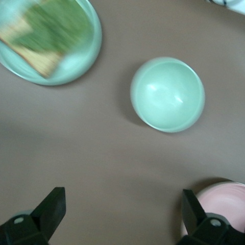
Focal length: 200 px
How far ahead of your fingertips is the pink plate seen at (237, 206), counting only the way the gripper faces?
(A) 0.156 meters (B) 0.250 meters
B

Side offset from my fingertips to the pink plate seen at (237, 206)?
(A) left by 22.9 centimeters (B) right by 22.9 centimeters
B

